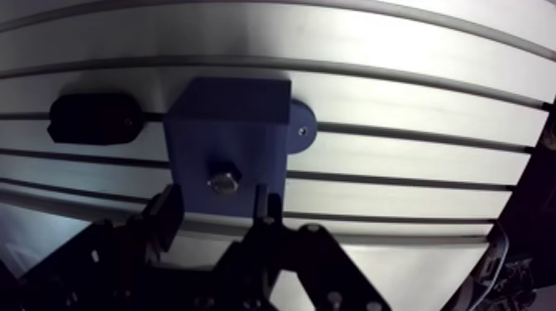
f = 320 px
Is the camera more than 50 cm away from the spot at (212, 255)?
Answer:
Nope
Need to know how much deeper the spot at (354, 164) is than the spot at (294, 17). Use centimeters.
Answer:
6.9 cm
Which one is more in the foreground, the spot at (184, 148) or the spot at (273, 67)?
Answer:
The spot at (184, 148)
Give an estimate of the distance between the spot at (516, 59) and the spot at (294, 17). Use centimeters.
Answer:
18.9 cm
